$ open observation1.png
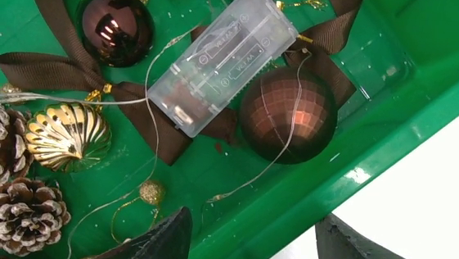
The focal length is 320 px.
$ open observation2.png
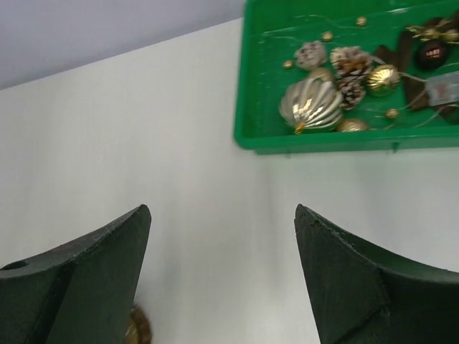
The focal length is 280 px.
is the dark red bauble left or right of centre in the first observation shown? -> left
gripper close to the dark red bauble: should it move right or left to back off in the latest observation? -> left
